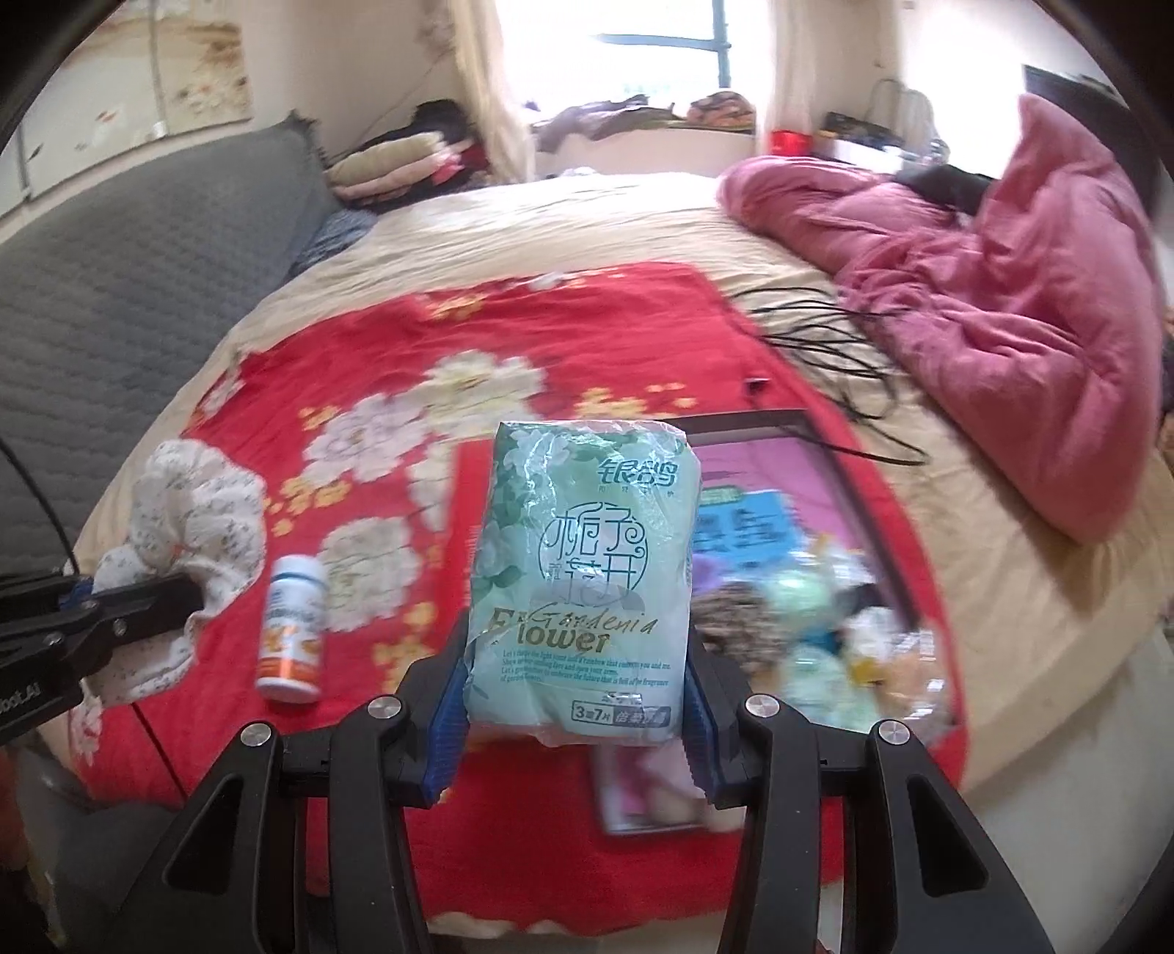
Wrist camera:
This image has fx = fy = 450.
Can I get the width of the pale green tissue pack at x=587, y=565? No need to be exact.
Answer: 2 inches
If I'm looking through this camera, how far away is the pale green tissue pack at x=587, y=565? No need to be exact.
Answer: 4 inches
